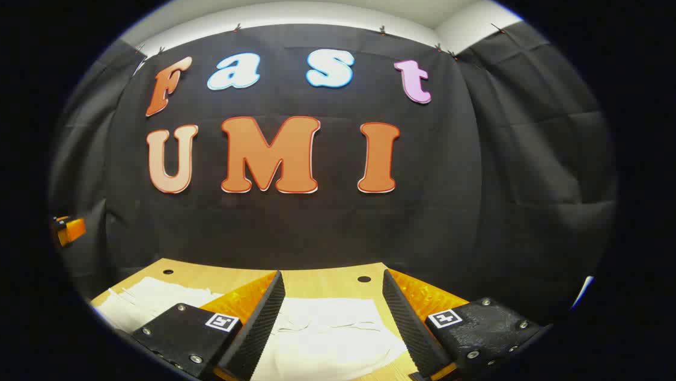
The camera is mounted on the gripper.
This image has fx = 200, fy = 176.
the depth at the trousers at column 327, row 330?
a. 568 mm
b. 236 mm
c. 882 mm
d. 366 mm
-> d. 366 mm
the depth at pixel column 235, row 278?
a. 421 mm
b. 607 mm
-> b. 607 mm
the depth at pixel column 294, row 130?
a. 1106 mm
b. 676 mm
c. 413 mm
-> b. 676 mm
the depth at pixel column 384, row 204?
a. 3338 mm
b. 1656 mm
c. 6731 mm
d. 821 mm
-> d. 821 mm
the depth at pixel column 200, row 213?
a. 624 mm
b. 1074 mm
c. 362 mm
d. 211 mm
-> a. 624 mm
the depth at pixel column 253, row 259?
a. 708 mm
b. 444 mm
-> a. 708 mm
